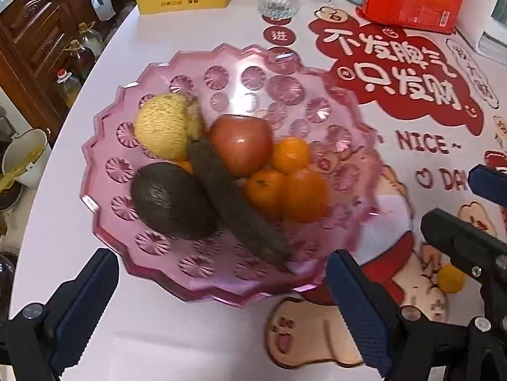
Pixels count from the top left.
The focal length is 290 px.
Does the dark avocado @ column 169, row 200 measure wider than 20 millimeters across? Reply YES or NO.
YES
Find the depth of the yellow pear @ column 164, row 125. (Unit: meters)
About 0.244 meters
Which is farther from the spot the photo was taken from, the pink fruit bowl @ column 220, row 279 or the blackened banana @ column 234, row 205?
The blackened banana
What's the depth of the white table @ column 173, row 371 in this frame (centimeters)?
About 21.3 centimeters
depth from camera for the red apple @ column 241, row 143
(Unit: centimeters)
About 25.9 centimeters
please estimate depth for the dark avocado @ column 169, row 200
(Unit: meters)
About 0.218 meters
